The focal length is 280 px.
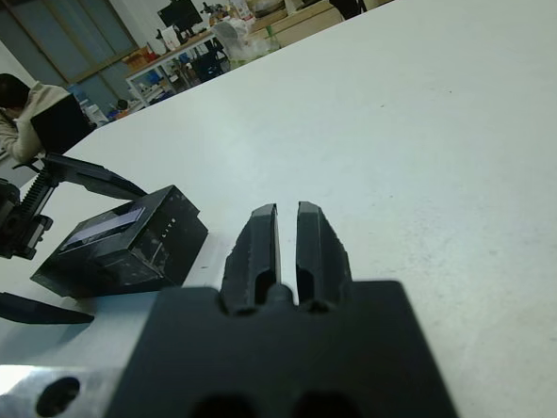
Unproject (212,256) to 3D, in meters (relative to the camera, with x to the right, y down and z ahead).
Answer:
(-0.042, 0.030, 0.177)

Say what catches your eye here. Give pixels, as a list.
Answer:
- seated person (28, 113)

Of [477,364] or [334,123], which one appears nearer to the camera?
[477,364]

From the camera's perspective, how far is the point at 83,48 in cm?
415.1

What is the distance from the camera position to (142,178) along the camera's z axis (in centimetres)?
34.8

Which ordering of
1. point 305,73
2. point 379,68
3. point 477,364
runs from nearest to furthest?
point 477,364, point 379,68, point 305,73

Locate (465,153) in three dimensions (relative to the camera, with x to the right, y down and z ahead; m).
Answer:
(0.101, -0.030, 0.150)

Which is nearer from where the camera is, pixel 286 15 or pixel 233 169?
pixel 233 169

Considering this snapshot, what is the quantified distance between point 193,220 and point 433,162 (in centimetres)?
15.1

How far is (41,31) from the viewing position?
12.292 ft

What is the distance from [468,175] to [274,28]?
2.685 meters

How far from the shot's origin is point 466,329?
9.0cm

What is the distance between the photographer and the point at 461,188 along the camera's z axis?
0.133 meters

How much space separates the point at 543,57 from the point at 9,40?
16.889ft

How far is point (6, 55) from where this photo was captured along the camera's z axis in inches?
126.82

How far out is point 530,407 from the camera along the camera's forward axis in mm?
69

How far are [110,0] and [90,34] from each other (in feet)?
2.091

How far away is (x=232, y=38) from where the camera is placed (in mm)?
2422
